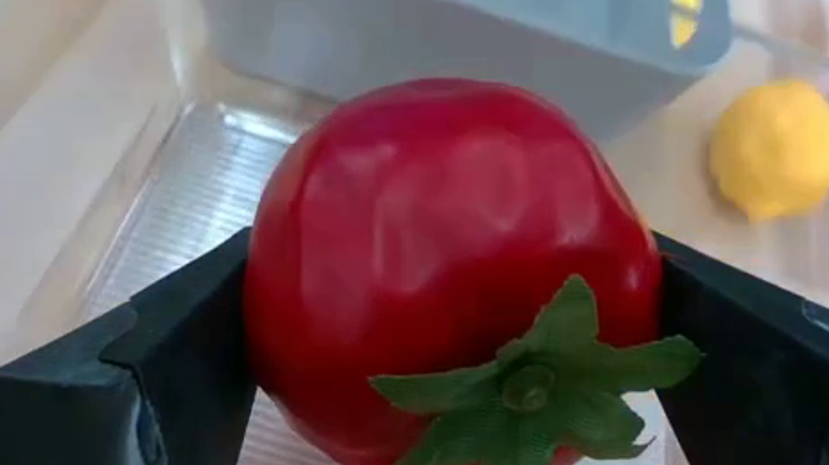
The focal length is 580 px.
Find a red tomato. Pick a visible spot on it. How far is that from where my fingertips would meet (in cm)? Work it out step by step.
Where the fingertips would meet: at (449, 258), depth ≈ 11.0 cm
Red tomato: at (444, 201), depth ≈ 7.4 cm
Forward = object depth − fingertip depth = 7.4 − 11.0 = -3.6 cm
Right of the fingertips ≈ -0.4 cm
Down from the fingertips ≈ -1.3 cm
Distance = √(forward² + right² + down²) = √((-3.6)² + (-0.4)² + (-1.3)²) = 3.8 cm
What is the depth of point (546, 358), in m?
0.072
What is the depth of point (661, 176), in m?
0.258
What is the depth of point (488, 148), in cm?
7.8
